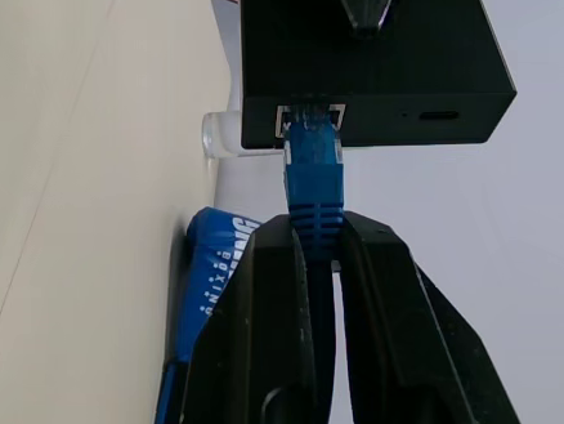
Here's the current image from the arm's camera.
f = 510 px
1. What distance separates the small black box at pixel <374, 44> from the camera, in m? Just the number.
0.112
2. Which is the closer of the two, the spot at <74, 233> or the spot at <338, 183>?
spot at <338, 183>
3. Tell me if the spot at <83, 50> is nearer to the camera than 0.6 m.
yes
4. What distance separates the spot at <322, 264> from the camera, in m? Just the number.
0.090
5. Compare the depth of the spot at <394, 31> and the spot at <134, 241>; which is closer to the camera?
spot at <394, 31>
